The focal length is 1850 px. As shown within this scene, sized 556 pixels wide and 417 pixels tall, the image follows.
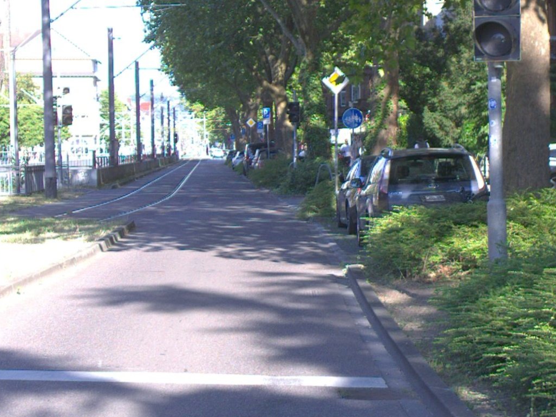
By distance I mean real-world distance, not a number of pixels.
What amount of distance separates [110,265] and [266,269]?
1.85 meters

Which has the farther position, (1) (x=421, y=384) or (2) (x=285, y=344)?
(2) (x=285, y=344)

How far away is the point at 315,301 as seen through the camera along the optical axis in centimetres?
1755

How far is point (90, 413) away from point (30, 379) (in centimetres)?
141

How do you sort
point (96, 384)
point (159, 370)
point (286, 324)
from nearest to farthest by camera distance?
point (96, 384)
point (159, 370)
point (286, 324)

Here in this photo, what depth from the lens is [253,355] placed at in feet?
44.4

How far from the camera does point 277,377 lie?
12337 millimetres

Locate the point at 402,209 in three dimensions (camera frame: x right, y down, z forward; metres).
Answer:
(1.49, 0.01, 22.26)

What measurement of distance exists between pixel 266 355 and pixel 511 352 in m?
2.03

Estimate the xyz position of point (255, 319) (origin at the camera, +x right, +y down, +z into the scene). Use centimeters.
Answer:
(-19, 94, 1584)

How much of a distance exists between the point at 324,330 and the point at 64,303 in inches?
111

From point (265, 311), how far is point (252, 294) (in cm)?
139

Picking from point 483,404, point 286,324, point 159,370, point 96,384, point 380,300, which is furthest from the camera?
point 380,300

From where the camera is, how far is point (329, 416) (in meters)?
10.6

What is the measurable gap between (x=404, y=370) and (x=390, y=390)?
2.66 ft

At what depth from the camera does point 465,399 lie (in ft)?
35.1

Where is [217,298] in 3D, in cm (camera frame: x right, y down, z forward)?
(-58, 85, 1776)

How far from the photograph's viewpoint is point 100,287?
18404mm

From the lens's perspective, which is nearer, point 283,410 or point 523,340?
point 283,410

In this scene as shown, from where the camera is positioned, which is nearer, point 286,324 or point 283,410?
point 283,410

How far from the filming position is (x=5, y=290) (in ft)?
56.8

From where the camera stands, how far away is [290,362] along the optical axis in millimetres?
13105

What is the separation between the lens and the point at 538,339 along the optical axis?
33.8 ft
